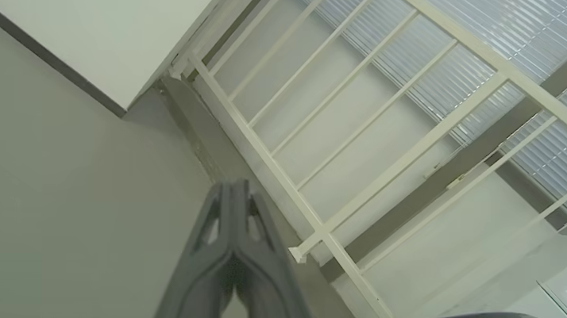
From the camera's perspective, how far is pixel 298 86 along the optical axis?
49.38 inches

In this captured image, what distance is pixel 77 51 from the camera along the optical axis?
1.088 metres

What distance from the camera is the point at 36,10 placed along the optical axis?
103.2 cm

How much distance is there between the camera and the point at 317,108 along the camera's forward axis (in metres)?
1.217

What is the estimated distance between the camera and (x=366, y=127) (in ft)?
3.775

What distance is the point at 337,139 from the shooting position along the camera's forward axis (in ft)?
3.964

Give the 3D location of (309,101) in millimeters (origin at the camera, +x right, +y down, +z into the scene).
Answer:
(81, -181, 1238)

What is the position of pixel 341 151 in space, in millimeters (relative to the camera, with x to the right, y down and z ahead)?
(173, -24, 1197)

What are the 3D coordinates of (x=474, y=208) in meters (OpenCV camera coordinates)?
(0.479, 0.124, 1.042)

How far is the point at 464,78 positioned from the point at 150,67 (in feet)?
2.871

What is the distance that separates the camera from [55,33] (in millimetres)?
1062

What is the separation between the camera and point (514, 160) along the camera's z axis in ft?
3.304

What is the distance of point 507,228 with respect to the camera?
1013 millimetres
